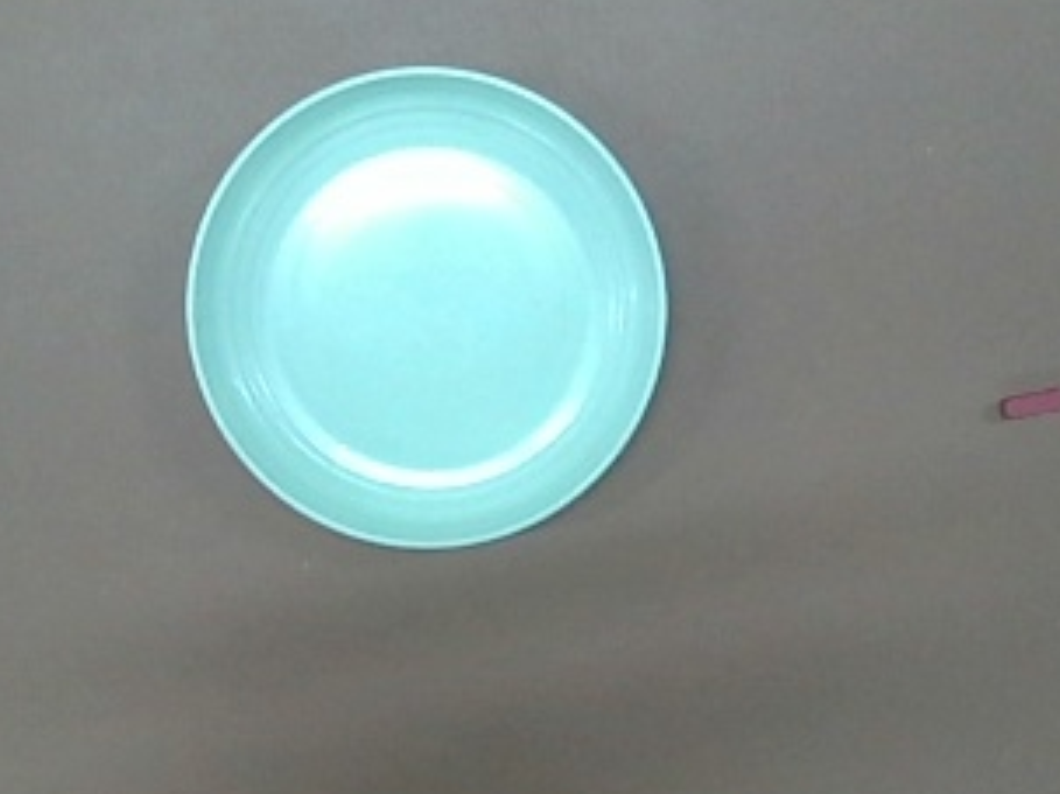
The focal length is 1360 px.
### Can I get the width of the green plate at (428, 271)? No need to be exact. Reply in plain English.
Probably around 20 centimetres.

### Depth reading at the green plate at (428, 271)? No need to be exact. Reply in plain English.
58 centimetres or so.

